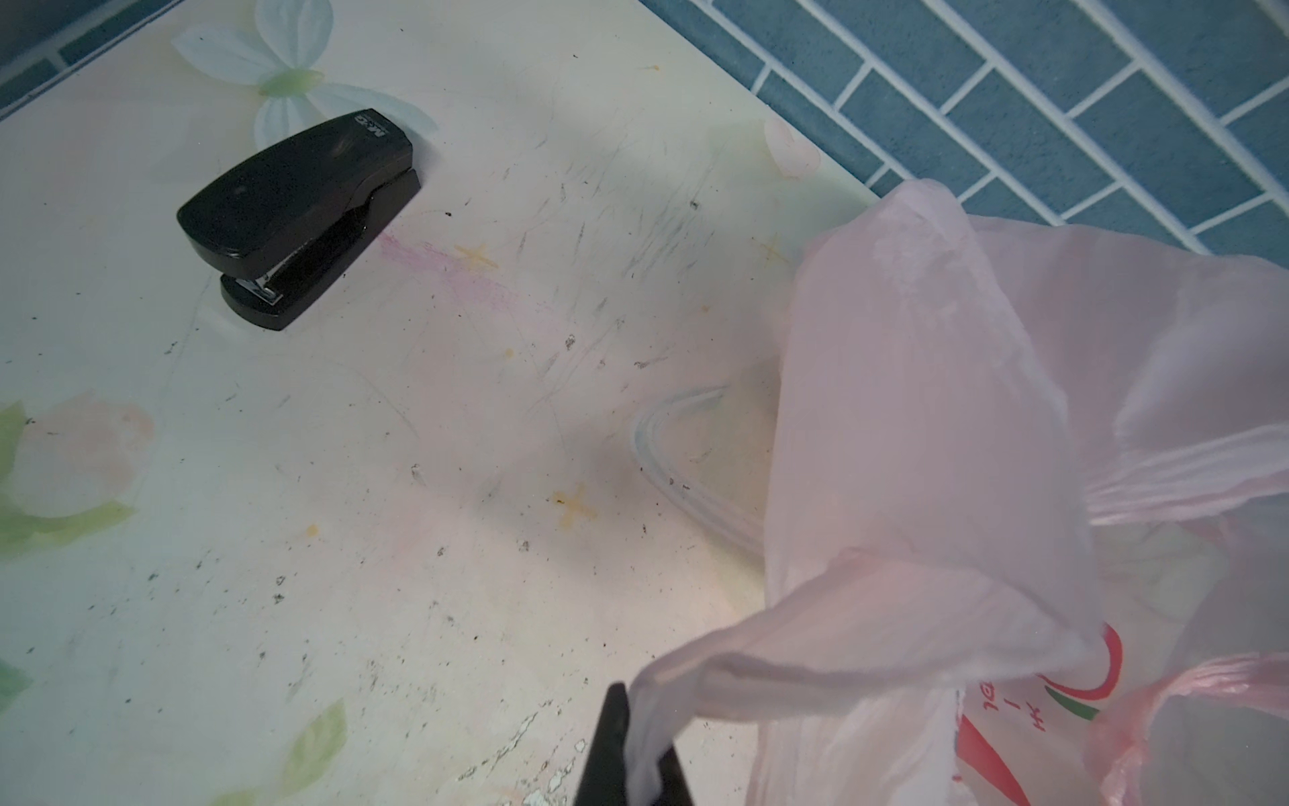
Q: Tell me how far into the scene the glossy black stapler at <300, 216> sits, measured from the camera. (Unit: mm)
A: about 182 millimetres
